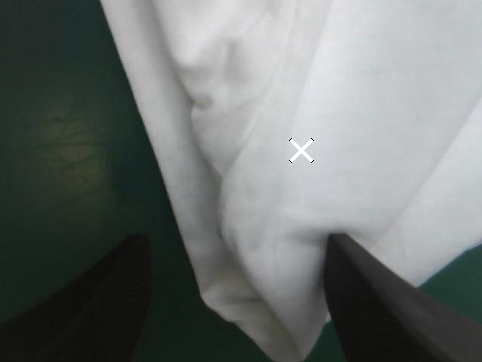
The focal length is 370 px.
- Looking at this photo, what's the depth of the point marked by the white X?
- About 11.4 cm.
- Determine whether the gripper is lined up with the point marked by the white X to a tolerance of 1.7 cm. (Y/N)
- N.
